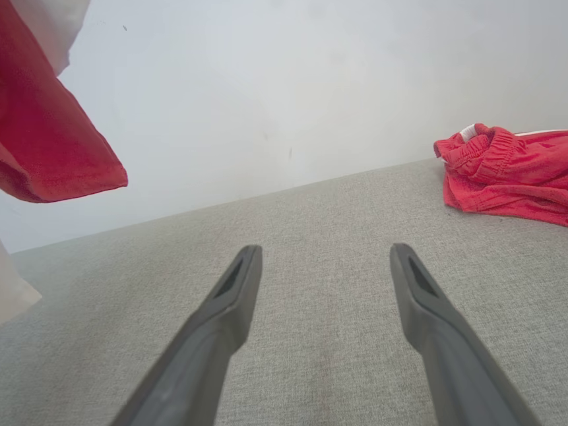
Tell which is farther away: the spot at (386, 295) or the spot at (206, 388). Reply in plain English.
Between the spot at (386, 295) and the spot at (206, 388), the object deeper in the scene is the spot at (386, 295).
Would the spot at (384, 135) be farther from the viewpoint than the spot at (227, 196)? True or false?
false
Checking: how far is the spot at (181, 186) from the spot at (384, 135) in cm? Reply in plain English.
The direct distance between the spot at (181, 186) and the spot at (384, 135) works out to 35.7 cm.
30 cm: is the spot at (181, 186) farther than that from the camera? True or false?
true
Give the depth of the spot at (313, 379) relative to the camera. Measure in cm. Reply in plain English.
The distance from the camera to the spot at (313, 379) is 17.2 cm.
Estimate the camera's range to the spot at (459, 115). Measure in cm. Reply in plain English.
From the look of it, the spot at (459, 115) is 47.6 cm from the camera.
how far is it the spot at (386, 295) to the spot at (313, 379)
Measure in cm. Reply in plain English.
The straight-line distance between the spot at (386, 295) and the spot at (313, 379) is 6.8 cm.
